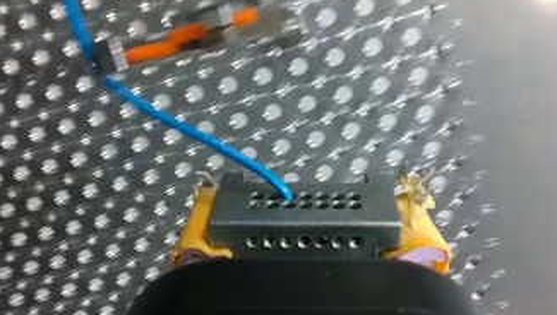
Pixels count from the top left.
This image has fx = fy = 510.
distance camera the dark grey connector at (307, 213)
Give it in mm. 117 millimeters
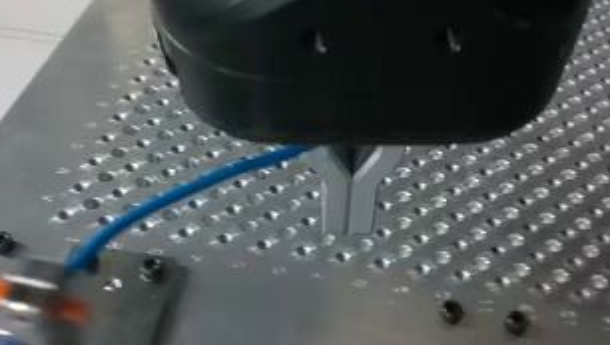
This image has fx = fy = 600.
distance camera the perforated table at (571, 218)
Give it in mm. 341 millimeters
